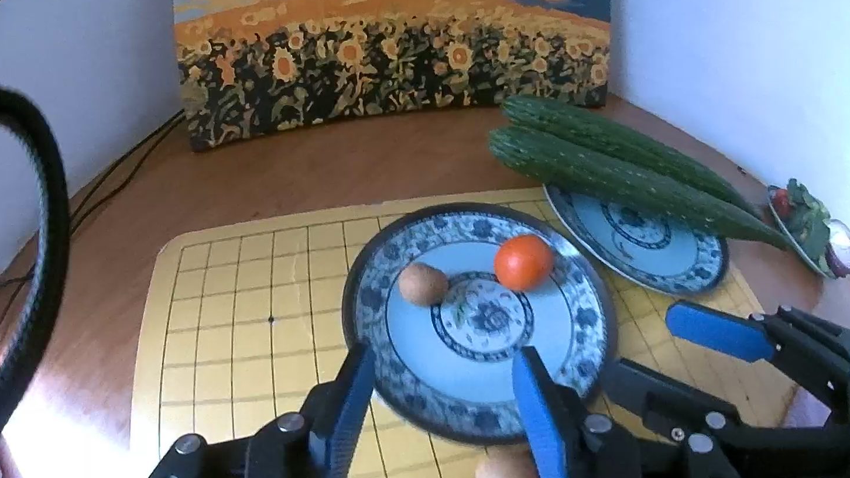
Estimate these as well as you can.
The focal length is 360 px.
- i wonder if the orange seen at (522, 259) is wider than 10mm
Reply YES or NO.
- YES
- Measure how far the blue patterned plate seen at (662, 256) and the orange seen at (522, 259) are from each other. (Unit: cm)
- Just about 13.5cm.
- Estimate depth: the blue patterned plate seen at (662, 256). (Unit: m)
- 0.237m or so.
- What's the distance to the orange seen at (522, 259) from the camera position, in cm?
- About 18.7cm from the camera.
